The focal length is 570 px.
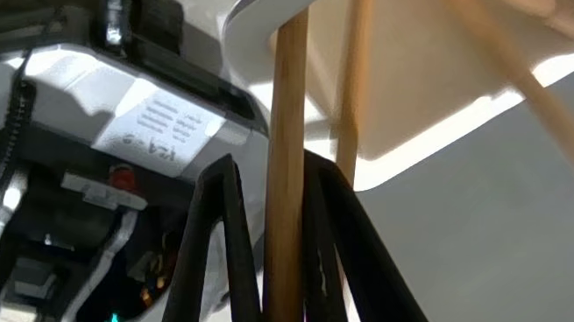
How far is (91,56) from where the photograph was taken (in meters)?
0.50

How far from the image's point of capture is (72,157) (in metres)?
0.57

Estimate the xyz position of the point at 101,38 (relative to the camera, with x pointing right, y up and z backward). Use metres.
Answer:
(-0.175, 0.114, -0.522)

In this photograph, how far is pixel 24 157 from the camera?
56.2cm

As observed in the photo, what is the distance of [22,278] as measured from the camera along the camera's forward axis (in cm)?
67.9

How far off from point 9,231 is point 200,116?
0.917ft

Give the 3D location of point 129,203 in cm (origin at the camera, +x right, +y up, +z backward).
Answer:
(-18.6, -4.9, -64.7)

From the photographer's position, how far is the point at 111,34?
523 mm

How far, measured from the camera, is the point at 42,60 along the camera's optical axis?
1.612ft

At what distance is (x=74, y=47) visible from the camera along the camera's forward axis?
49.5 cm

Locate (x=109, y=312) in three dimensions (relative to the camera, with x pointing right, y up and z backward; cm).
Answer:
(-26.8, -22.8, -81.5)

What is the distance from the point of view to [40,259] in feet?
2.28

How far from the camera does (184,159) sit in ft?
2.02
